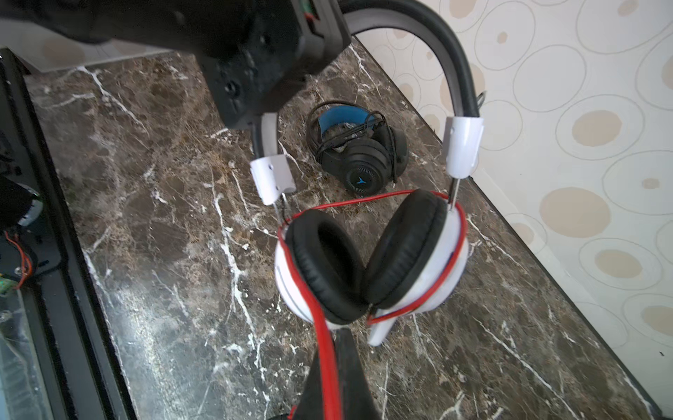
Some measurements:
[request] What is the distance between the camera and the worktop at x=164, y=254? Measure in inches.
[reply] 13.9 inches.
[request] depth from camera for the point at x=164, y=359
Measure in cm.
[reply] Somewhere near 30.7 centimeters.
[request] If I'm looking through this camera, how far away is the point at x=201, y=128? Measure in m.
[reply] Somewhere near 0.450 meters.
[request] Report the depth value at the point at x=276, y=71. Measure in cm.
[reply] It's roughly 9.6 centimeters from the lens.
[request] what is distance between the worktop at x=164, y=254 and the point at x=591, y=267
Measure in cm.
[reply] Best guess: 79.2 centimeters.
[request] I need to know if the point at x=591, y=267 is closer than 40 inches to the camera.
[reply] Yes.
